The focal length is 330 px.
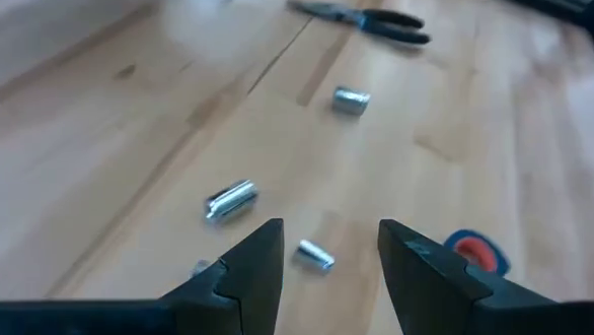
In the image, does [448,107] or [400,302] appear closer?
[400,302]

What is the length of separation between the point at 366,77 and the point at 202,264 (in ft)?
0.713

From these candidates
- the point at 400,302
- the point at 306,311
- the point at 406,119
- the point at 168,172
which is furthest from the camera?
the point at 406,119

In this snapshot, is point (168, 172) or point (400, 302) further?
point (168, 172)

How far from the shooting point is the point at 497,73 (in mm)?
359

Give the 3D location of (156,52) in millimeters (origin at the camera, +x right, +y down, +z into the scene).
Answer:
(-110, -90, 259)

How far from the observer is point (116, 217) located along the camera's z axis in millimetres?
172

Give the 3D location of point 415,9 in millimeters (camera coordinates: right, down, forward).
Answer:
(150, -200, 416)

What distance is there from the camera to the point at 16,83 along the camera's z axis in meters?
0.212

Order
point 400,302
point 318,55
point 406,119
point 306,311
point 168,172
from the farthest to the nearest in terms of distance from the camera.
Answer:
point 318,55
point 406,119
point 168,172
point 306,311
point 400,302

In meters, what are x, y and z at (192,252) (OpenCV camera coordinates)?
(-0.054, 0.044, 0.169)

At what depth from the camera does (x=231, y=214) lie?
18.7 centimetres

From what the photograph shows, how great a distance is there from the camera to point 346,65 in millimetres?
304

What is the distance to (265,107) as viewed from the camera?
247 mm

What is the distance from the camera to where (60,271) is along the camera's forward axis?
0.151 m

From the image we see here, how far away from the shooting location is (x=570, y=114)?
1.116 feet

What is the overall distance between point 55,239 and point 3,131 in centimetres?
8.0

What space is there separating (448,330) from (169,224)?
0.148 m

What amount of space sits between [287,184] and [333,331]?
89 millimetres

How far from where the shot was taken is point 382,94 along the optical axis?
0.945 feet

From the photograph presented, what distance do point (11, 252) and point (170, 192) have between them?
0.244 feet

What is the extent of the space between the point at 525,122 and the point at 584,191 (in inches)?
3.17

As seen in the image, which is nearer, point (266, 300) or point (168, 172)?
point (266, 300)
